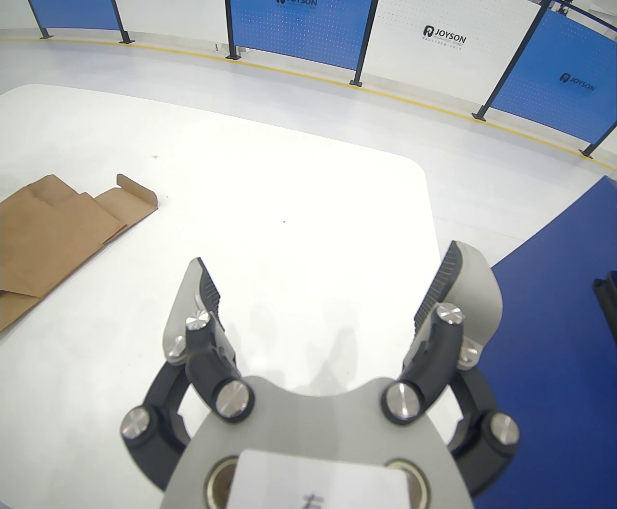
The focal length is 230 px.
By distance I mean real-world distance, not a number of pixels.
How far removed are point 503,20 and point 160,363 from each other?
312.5 centimetres

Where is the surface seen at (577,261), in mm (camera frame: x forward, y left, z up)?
(272, -320, -19)

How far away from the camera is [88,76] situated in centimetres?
212.9

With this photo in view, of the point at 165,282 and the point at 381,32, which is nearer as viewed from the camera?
the point at 165,282

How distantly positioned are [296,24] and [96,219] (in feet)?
10.098

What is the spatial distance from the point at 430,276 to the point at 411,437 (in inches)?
11.09

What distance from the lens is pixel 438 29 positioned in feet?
6.621

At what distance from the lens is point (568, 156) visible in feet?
8.000

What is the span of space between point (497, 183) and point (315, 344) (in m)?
2.279

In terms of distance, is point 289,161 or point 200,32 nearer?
point 289,161

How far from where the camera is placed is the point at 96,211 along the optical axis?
0.283 meters

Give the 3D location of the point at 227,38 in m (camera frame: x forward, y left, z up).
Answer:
(2.555, 1.051, 2.423)

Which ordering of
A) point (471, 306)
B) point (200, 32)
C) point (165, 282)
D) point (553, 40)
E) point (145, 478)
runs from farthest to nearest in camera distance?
point (200, 32) → point (553, 40) → point (165, 282) → point (145, 478) → point (471, 306)

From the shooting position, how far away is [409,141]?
2064mm

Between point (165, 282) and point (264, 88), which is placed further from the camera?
point (264, 88)

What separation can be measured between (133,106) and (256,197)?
39.9 centimetres

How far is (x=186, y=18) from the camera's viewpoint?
2.456m

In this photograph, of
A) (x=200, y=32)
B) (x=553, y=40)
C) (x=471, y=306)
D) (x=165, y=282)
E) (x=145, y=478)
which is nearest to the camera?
(x=471, y=306)

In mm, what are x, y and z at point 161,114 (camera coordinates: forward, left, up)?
(455, 322, 270)

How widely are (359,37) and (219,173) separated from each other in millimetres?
2842

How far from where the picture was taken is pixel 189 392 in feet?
0.630

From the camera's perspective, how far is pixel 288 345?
0.229 meters

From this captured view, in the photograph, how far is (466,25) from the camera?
6.337ft
